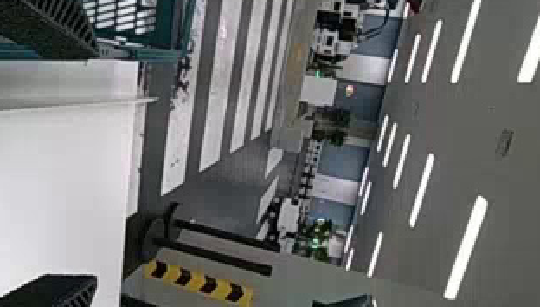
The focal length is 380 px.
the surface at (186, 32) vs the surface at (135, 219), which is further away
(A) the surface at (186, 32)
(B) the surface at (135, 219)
(B) the surface at (135, 219)
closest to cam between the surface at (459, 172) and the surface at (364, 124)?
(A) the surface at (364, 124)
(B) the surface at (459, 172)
(B) the surface at (459, 172)
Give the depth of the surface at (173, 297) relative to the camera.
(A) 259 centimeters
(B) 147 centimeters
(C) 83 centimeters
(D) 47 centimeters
(A) 259 centimeters
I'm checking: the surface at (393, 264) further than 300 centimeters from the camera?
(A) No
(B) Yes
(B) Yes
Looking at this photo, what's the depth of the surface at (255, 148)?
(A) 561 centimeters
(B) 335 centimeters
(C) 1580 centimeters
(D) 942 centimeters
(A) 561 centimeters
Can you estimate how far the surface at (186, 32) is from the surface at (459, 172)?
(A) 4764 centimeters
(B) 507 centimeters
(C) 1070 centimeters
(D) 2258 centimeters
(B) 507 centimeters
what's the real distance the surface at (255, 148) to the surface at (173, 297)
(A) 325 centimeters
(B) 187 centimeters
(A) 325 centimeters
